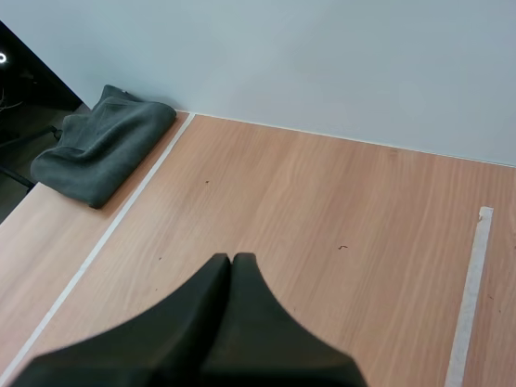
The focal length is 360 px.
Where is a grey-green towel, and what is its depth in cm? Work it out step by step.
Pixel: (102, 145)
Edges: (60, 192), (137, 98)
Span in the image = sqrt((137 - 60)**2 + (192 - 98)**2) = 122 px
True span ~ 19.8 cm
Distance = focal length * true span / span in the image = 360 * 19.8 / 122 = 58.4 cm
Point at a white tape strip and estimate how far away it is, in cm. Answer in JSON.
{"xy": [139, 188], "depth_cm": 54.0}
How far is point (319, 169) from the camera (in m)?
0.470
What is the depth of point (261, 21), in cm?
37.5
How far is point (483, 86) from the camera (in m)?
0.326
